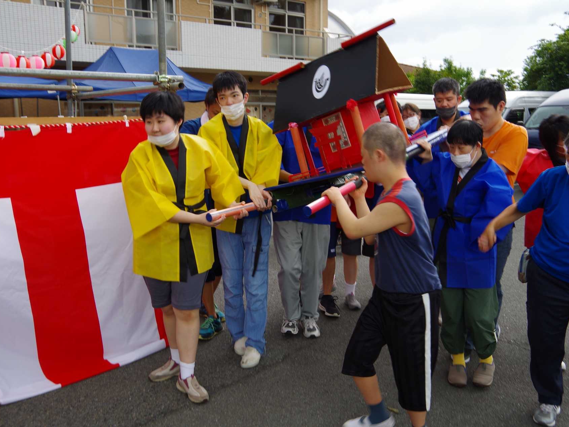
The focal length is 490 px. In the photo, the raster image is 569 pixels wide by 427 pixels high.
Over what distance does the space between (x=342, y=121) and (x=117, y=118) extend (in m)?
1.69

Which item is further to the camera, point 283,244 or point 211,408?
point 283,244

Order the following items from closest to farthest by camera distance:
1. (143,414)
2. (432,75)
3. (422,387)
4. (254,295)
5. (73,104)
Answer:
1. (422,387)
2. (143,414)
3. (254,295)
4. (73,104)
5. (432,75)

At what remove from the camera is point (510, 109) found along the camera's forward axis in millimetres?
14803

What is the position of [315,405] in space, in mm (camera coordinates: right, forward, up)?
(190, 2987, -1172)

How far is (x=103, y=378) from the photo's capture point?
3291 millimetres

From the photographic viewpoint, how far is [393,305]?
246cm

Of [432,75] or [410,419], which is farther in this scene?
[432,75]

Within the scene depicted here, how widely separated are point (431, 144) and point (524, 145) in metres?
0.78

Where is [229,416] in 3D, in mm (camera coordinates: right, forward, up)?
(-322, 2883, -1192)

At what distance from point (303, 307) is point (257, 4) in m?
18.4

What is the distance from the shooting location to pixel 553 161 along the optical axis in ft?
11.1

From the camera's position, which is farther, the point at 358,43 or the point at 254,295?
the point at 254,295

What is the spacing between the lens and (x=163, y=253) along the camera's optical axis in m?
2.96

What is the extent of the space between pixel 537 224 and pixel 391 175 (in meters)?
1.55

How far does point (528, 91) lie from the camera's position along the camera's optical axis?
16604mm

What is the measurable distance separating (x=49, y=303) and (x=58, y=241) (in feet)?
1.30

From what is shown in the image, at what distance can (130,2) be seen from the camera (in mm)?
17398

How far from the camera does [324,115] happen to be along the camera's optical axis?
122 inches

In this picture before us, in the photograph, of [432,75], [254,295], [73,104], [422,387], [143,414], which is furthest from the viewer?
[432,75]

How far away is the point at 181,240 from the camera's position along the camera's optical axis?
9.75ft

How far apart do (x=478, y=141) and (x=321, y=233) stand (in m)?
1.37

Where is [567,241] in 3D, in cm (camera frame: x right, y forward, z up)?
(150, 256, -15)
